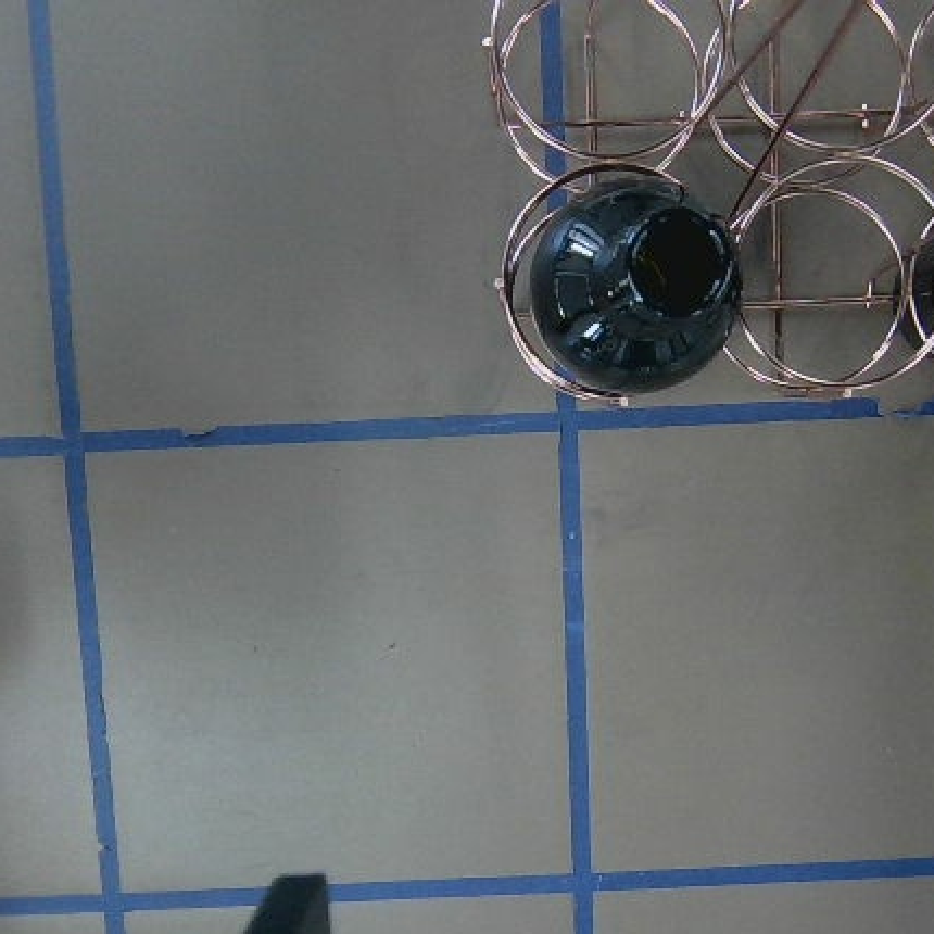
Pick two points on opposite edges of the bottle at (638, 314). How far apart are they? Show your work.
True span ≈ 6.8 cm
Edge pixels: (622, 181), (648, 390)
Span in pixels = √((648 - 622)² + (390 - 181)²) = 211 px
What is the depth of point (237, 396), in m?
0.493
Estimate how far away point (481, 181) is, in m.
0.482
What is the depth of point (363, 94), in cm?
47.7
